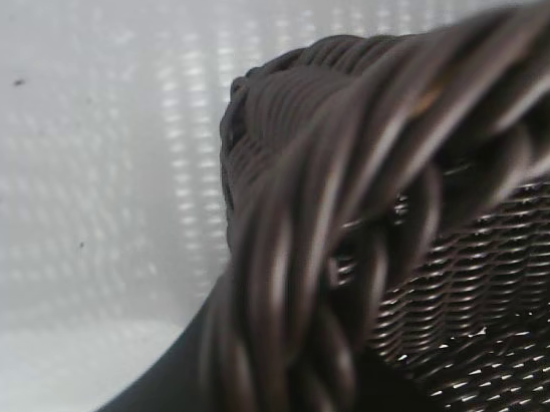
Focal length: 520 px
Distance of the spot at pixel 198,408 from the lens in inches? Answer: Roughly 2.6 in from the viewpoint.
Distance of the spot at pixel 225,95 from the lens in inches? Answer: Roughly 7.1 in from the viewpoint.
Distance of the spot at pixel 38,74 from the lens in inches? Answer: Roughly 6.1 in from the viewpoint.
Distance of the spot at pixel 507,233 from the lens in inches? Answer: Roughly 7.5 in from the viewpoint.
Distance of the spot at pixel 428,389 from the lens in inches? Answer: Roughly 3.0 in from the viewpoint.
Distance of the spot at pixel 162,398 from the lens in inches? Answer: Roughly 2.7 in from the viewpoint.
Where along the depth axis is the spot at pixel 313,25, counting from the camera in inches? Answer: The spot at pixel 313,25 sits about 7.1 in away.
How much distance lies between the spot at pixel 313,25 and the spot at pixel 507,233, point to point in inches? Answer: Around 4.1 in, point to point.
